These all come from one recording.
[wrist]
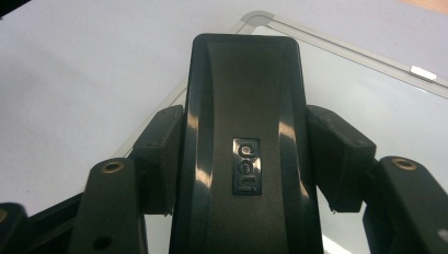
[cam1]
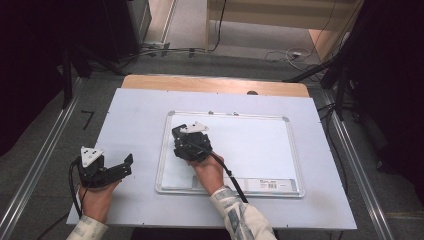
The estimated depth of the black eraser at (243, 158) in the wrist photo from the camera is 81 mm.
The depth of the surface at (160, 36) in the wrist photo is 226 mm.
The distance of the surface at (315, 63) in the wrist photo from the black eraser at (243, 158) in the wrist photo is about 151 mm.
